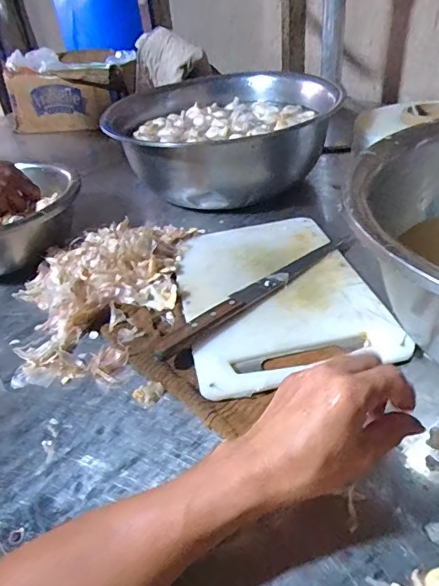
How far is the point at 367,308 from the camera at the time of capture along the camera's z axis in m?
0.553

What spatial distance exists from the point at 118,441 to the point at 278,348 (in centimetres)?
20.2

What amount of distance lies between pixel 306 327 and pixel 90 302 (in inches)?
11.08

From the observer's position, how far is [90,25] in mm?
1641

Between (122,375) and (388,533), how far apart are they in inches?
12.37

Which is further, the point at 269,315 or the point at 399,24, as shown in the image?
the point at 399,24

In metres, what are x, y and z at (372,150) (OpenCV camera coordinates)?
(0.192, -0.179, 0.570)

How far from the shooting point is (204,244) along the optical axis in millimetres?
723

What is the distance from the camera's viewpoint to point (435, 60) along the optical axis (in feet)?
3.750

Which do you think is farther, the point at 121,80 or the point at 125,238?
the point at 121,80

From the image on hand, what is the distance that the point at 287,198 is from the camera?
848 mm

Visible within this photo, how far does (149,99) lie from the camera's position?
3.207 ft

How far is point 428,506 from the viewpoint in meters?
0.373

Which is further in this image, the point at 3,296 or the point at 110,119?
the point at 110,119

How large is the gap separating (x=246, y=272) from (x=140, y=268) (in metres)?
0.152

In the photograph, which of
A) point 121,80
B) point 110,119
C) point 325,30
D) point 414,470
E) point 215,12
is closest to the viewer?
point 414,470

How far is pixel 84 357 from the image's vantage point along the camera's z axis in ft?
1.832

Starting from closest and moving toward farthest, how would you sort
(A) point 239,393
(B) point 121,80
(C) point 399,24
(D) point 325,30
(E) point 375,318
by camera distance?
1. (A) point 239,393
2. (E) point 375,318
3. (D) point 325,30
4. (C) point 399,24
5. (B) point 121,80

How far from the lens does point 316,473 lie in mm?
298

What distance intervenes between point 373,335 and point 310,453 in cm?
25.0

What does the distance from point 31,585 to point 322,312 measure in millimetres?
396

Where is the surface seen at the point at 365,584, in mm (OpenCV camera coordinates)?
(107, 213, 332)

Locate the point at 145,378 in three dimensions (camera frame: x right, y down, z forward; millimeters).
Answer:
(-84, 97, 514)
